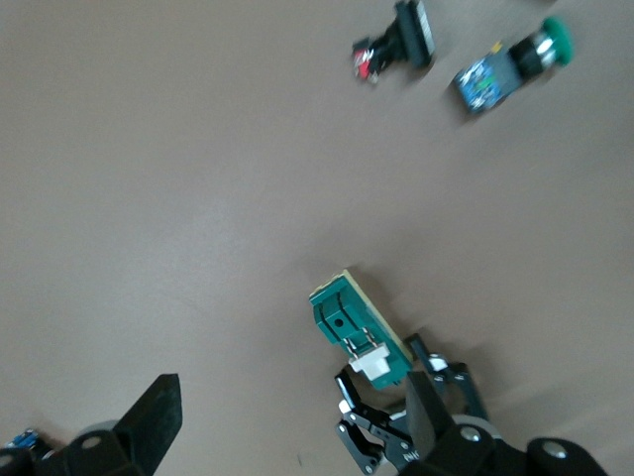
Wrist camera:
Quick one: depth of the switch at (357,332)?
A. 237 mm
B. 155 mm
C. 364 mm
C. 364 mm
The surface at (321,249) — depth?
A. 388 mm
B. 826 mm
A. 388 mm
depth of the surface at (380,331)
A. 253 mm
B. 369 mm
B. 369 mm
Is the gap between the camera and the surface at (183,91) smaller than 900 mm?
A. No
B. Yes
B. Yes
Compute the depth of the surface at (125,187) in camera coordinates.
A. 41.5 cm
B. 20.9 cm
A. 41.5 cm
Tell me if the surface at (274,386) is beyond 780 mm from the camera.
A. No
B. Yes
A. No
